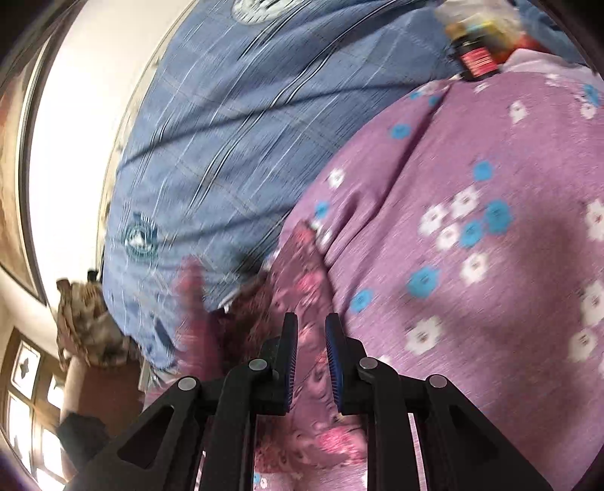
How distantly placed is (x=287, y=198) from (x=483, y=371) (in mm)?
311

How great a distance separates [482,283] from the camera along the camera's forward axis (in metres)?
0.115

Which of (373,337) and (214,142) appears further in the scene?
(214,142)

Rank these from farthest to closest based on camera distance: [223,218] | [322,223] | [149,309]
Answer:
[149,309]
[223,218]
[322,223]

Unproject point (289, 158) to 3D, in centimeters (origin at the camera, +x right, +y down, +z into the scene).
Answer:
(-2.3, -13.8, 30.0)

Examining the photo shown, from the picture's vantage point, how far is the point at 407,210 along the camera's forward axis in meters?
0.194

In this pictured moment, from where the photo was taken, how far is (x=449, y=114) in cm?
18.5

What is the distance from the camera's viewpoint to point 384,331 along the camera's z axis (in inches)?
6.48

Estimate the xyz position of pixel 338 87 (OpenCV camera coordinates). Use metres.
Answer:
(0.041, -0.220, 0.238)

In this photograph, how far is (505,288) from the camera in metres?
0.099

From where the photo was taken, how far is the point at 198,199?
355mm

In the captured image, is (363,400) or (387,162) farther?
(387,162)

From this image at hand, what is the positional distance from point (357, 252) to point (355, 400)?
6.95 inches

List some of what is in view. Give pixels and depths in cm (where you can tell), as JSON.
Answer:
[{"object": "lilac sheet", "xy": [472, 227], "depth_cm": 13.3}, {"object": "bottle", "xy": [476, 53]}]

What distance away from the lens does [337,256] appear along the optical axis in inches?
9.82

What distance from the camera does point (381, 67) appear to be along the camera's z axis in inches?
8.57

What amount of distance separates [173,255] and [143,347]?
0.494m

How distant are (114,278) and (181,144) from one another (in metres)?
0.486
